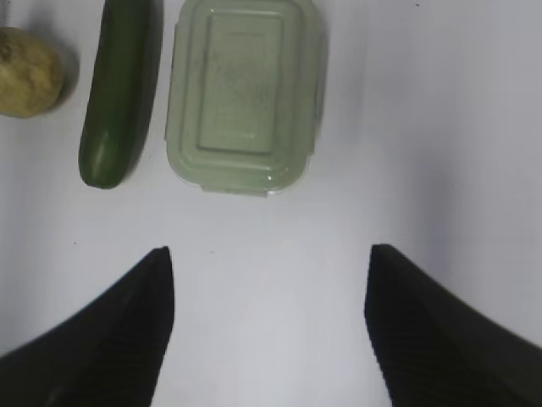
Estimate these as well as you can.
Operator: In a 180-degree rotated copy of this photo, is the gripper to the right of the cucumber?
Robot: no
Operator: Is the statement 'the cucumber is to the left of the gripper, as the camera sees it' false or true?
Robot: true
